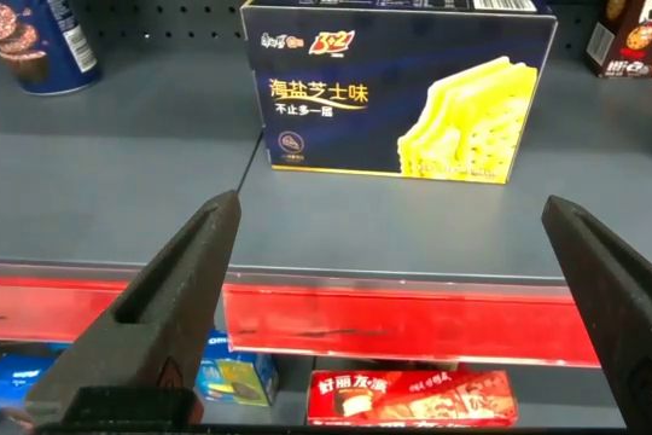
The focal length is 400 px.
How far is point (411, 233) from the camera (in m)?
0.243
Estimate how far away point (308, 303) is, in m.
0.217
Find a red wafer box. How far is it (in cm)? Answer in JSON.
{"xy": [359, 398], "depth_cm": 48.0}
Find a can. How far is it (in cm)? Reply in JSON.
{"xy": [31, 28], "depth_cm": 32.1}
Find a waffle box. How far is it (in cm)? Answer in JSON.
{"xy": [396, 79], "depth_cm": 23.2}
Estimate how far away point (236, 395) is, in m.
0.556
